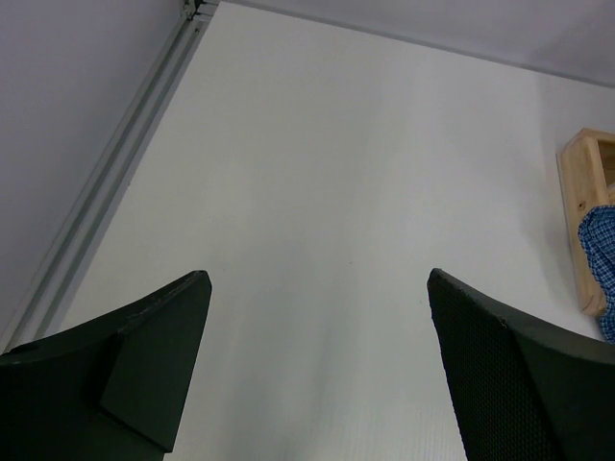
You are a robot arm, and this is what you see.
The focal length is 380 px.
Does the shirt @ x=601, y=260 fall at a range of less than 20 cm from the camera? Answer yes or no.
no
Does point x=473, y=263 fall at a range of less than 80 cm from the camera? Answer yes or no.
yes
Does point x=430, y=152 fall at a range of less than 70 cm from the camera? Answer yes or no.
yes
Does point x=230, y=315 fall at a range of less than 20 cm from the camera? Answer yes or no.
no
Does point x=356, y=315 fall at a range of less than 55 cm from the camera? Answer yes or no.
yes
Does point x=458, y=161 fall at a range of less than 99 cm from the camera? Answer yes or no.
yes
